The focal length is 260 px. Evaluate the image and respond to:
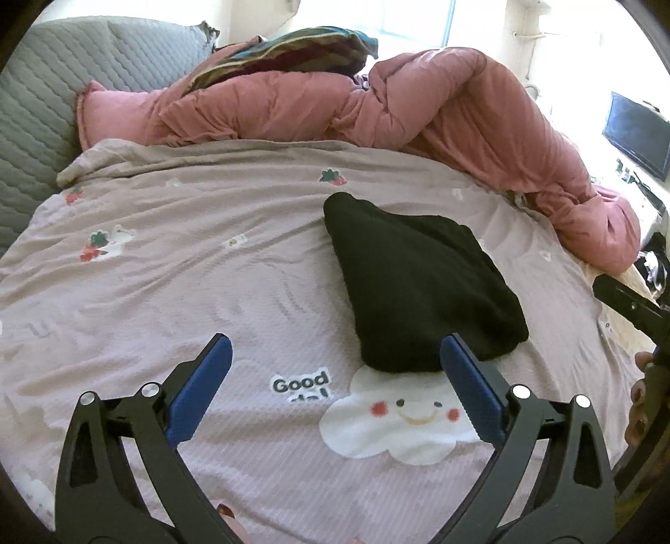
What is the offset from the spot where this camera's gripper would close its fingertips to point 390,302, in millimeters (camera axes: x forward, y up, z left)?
(72, 6, -45)

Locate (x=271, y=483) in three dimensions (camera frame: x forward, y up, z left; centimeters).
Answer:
(12.3, -14.6, 4.2)

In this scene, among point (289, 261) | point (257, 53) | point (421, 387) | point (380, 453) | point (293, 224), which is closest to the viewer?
point (380, 453)

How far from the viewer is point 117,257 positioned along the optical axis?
252 mm

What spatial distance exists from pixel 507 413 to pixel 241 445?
6.55 inches

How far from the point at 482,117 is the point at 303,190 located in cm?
47.0

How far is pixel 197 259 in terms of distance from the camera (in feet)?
0.93

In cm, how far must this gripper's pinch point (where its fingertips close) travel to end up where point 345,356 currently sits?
9.6

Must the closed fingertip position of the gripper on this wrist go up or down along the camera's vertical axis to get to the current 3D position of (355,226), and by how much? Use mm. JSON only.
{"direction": "up", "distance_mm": 79}

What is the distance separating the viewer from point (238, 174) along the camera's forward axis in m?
0.44

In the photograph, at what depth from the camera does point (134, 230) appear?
0.955 ft

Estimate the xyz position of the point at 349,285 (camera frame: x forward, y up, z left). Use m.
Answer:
(0.252, -0.018, -0.014)

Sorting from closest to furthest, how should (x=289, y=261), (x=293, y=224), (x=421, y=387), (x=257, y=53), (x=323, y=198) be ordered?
(x=421, y=387)
(x=289, y=261)
(x=293, y=224)
(x=323, y=198)
(x=257, y=53)

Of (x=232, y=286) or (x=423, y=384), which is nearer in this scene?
(x=423, y=384)

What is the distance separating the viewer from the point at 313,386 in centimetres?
18.9

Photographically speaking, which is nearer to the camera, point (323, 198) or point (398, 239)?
point (398, 239)

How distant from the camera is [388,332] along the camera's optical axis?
19.2cm

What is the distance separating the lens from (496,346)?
211 mm

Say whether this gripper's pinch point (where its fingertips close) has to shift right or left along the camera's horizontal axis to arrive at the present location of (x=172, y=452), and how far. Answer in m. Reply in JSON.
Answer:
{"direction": "left", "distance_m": 0.039}

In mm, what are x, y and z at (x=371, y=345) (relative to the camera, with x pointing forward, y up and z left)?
(198, -63, -29)

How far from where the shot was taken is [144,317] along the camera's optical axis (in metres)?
0.21

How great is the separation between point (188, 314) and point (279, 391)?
0.402 feet

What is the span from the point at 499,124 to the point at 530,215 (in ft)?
0.86

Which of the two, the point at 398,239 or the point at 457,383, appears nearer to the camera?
the point at 457,383

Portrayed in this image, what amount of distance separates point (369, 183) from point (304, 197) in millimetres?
150

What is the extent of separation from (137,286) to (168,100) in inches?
22.46

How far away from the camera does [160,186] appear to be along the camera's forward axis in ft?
1.29
